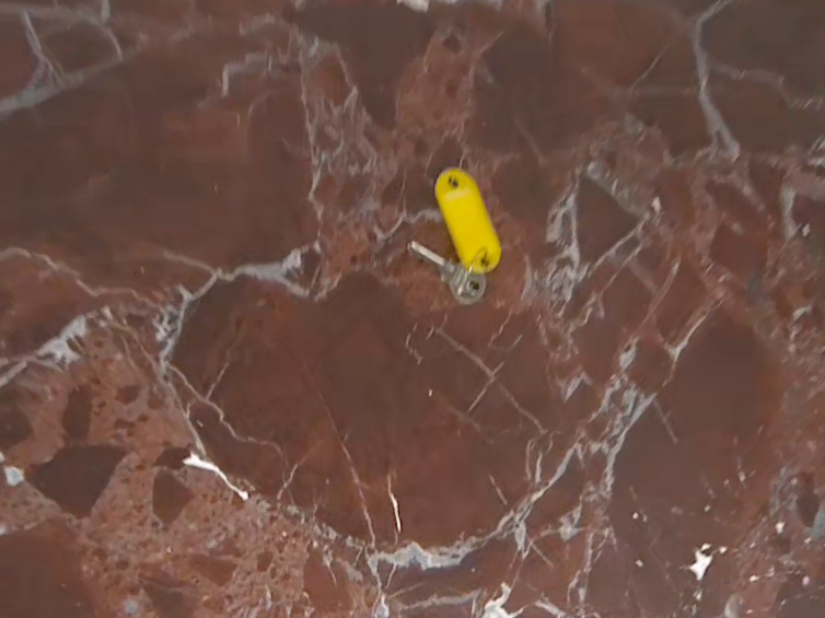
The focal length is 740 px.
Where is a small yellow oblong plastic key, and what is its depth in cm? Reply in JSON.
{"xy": [473, 234], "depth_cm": 34.1}
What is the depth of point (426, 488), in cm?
30.4
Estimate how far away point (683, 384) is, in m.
0.361
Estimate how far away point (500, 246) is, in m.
0.350
